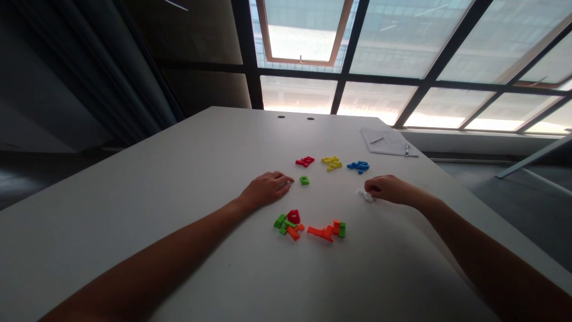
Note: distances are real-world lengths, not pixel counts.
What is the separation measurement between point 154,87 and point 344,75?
163.6 centimetres

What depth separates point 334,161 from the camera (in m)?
0.55

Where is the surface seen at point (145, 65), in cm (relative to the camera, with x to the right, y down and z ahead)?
(-105.4, -96.5, 124.2)

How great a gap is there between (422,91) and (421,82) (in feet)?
0.34

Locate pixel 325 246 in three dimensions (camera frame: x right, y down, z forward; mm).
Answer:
(85, 241, 318)

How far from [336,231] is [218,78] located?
1705 mm

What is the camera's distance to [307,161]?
0.54 meters

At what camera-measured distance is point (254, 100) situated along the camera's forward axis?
155.1cm

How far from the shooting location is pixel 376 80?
127.3 centimetres

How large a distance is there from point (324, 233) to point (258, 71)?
161.8 cm

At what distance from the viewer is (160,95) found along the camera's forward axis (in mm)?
1443

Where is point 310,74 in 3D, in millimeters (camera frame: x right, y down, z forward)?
(226, -1048, 1301)

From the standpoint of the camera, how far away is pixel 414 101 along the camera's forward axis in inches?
53.65

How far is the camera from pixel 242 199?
38.1 centimetres

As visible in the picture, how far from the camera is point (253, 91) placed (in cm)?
145.2

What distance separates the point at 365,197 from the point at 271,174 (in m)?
0.28

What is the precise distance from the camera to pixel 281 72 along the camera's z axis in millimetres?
1302
